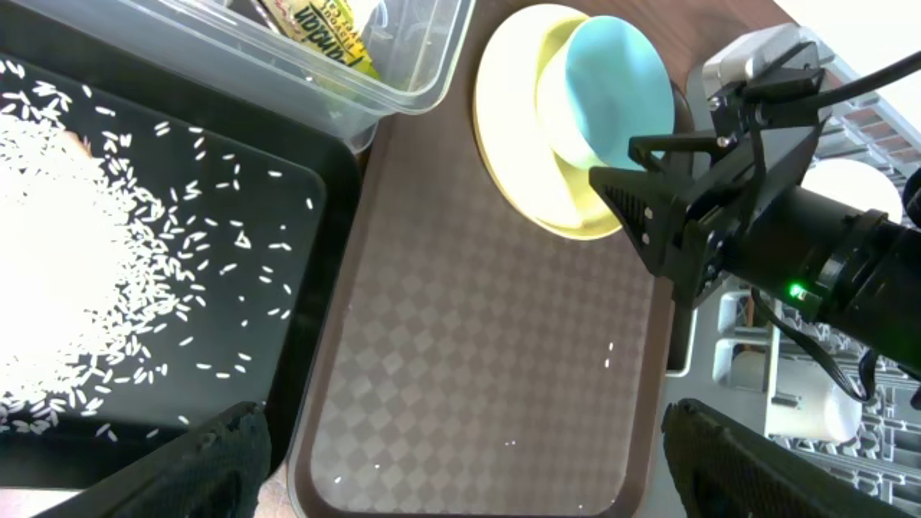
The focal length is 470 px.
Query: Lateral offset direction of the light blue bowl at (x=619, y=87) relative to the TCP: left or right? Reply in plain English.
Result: In the photo, the light blue bowl at (x=619, y=87) is found to the right of the gripper.
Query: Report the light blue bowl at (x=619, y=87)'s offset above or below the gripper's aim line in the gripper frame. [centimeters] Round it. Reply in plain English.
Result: The up/down move of the end effector in its own frame that lines it up with the light blue bowl at (x=619, y=87) is 3 cm up.
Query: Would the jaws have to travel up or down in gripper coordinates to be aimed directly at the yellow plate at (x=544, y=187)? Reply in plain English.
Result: In the gripper frame, pointing straight at the yellow plate at (x=544, y=187) requires the gripper to move down.
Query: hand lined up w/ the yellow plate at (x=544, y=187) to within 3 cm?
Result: no
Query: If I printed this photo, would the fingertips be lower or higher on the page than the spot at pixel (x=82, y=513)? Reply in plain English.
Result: The fingertips are higher in the photo.
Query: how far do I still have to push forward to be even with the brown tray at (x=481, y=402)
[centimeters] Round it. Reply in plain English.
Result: Measured along the approach axis, the fingertips are short of the brown tray at (x=481, y=402) by 18 cm.
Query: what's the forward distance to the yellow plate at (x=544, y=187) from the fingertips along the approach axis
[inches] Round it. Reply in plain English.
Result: In the gripper's forward direction, the gap from the tips to the yellow plate at (x=544, y=187) measures 11 in.
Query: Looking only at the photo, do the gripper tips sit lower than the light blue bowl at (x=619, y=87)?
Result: Yes.
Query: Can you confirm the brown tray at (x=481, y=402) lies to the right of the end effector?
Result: yes
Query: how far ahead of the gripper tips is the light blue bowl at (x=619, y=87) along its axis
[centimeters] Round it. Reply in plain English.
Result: In the gripper's forward direction, the gap from the tips to the light blue bowl at (x=619, y=87) measures 33 cm.
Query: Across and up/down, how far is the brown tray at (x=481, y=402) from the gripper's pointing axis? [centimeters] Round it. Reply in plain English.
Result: In the gripper's own frame, pointing the fingers straight at the brown tray at (x=481, y=402) calls for a shift of 1 cm right and 17 cm down.
